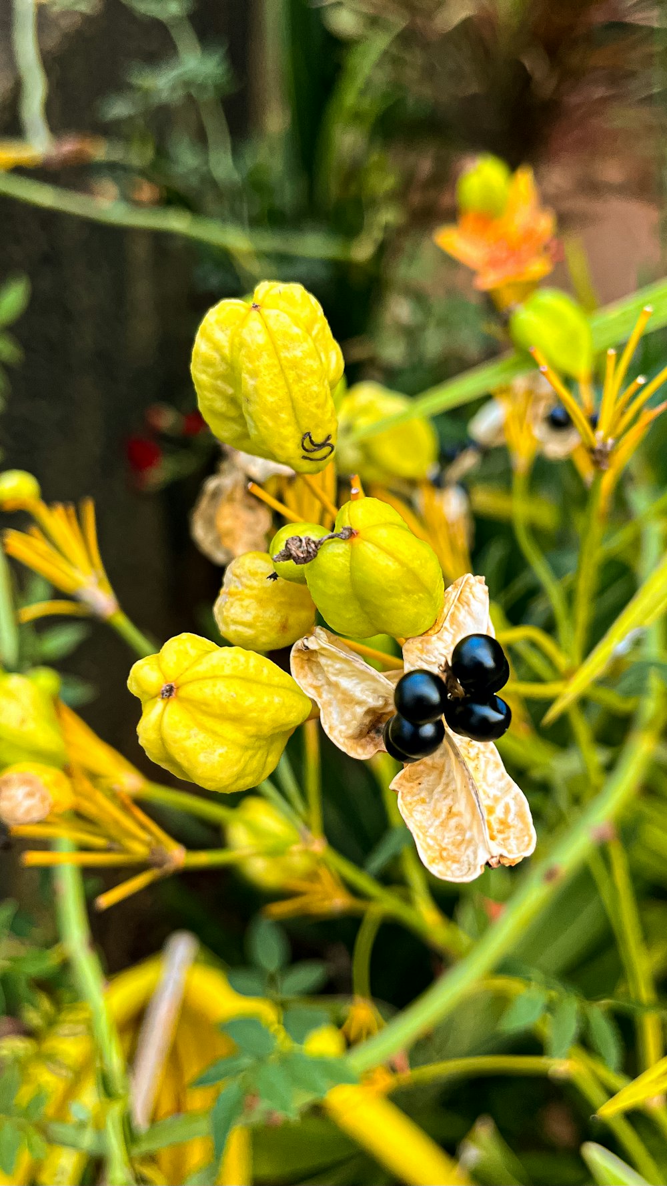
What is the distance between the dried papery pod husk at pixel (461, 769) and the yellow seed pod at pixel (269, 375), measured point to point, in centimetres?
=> The distance of the dried papery pod husk at pixel (461, 769) from the yellow seed pod at pixel (269, 375) is about 4 centimetres.
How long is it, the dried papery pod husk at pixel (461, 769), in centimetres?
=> The maximum extent of the dried papery pod husk at pixel (461, 769) is roughly 3 centimetres.
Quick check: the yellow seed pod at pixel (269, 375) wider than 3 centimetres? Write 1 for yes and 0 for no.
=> 0
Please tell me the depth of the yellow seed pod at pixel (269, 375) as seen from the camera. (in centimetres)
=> The yellow seed pod at pixel (269, 375) appears at a camera distance of 10 centimetres.
